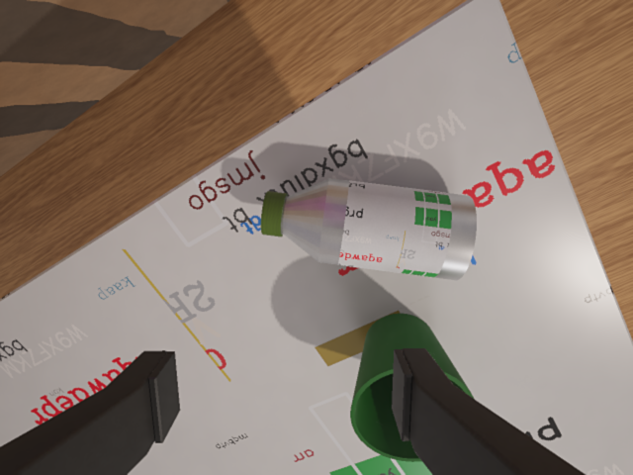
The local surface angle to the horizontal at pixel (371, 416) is 81°.
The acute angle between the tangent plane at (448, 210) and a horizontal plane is 54°.
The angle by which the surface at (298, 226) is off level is 31°.
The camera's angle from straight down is 22°.
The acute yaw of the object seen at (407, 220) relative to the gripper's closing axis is 6°.
